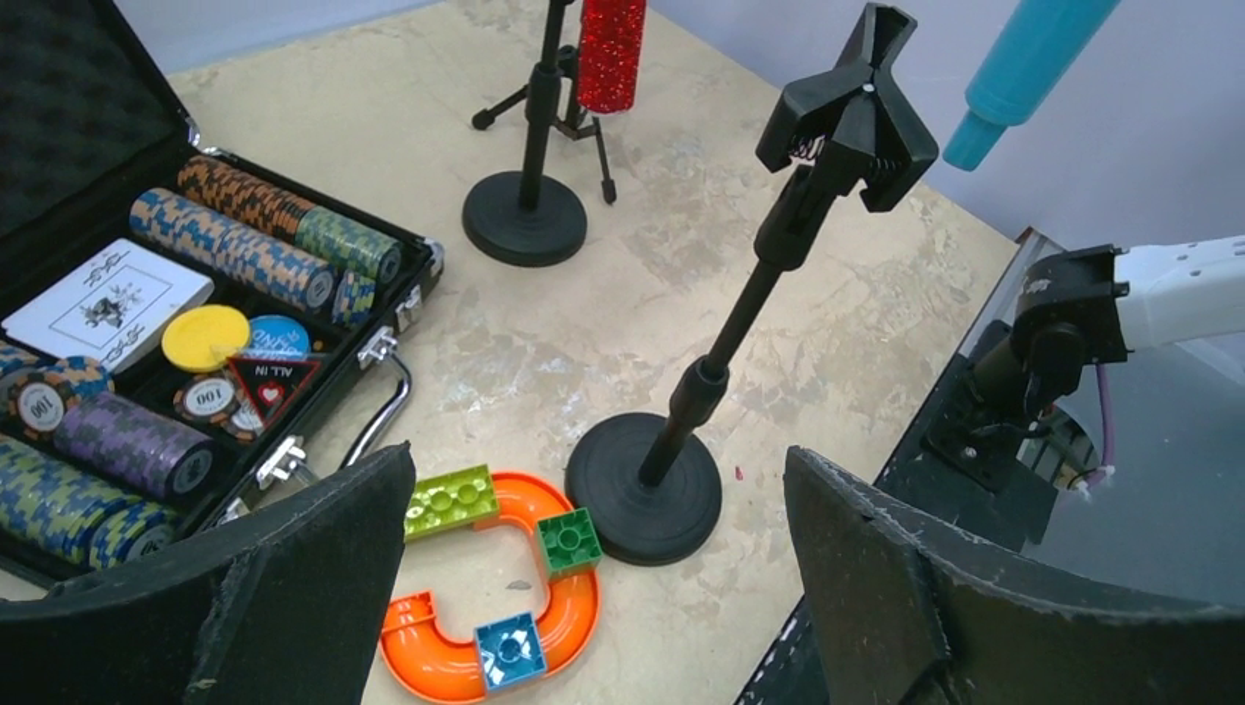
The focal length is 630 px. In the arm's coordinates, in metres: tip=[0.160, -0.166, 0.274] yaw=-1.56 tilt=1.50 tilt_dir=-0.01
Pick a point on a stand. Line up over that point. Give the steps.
Stand: pixel (844, 125)
Going straight down, the gripper lands at: (522, 671)
Offset right in the picture ≈ 0.066 m
Offset up in the picture ≈ 0.101 m
Picture right, in the arm's axes = (cos(yaw), sin(yaw)) = (cos(-1.56), sin(-1.56)) = (0.011, -1.000)
Picture up, in the arm's axes = (-sin(yaw), cos(yaw)) = (1.000, 0.011)
Move = offset right × picture right + offset up × picture up = 0.066 × (0.011, -1.000) + 0.101 × (1.000, 0.011) = (0.102, -0.065) m
New position = tip + move = (0.160, -0.166) + (0.102, -0.065) = (0.262, -0.231) m
Distance to move = √(0.102² + (-0.065)²) = 0.121 m
Lined up before moving (within 0.02 m)? 0.121 ≥ 0.02, so no
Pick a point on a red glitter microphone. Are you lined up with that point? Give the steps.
Red glitter microphone: pixel (611, 33)
Going straight down, the gripper lands at: (522, 671)
Offset right in the picture ≈ 0.007 m
Offset up in the picture ≈ 0.322 m
Picture right, in the arm's axes = (cos(yaw), sin(yaw)) = (cos(-1.56), sin(-1.56)) = (0.011, -1.000)
Picture up, in the arm's axes = (-sin(yaw), cos(yaw)) = (1.000, 0.011)
Move = offset right × picture right + offset up × picture up = 0.007 × (0.011, -1.000) + 0.322 × (1.000, 0.011) = (0.322, -0.003) m
New position = tip + move = (0.160, -0.166) + (0.322, -0.003) = (0.482, -0.169) m
Distance to move = √(0.322² + (-0.003)²) = 0.322 m
Lined up (within 0.02 m)? 0.322 ≥ 0.02, so no
